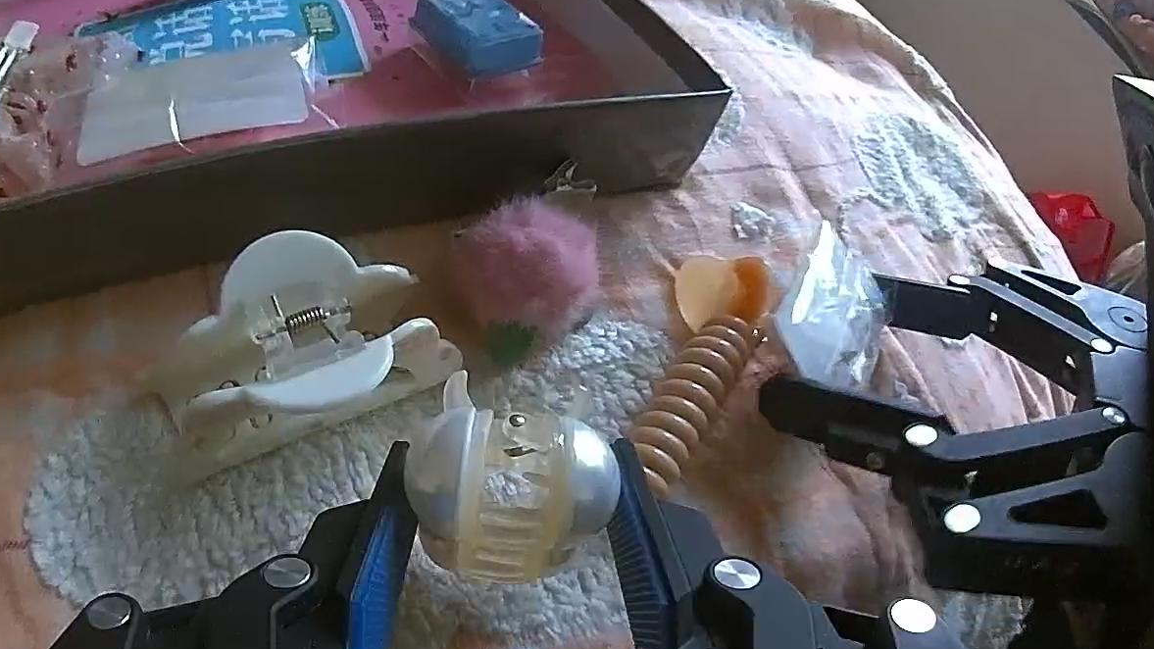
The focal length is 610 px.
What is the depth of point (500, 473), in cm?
9.6
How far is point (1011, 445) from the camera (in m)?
0.101
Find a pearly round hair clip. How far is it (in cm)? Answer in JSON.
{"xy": [514, 490], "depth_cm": 9.5}
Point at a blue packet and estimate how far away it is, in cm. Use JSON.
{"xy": [243, 33], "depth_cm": 20.1}
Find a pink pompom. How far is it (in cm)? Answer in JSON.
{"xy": [529, 270], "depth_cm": 14.2}
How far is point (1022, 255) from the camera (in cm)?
27.7
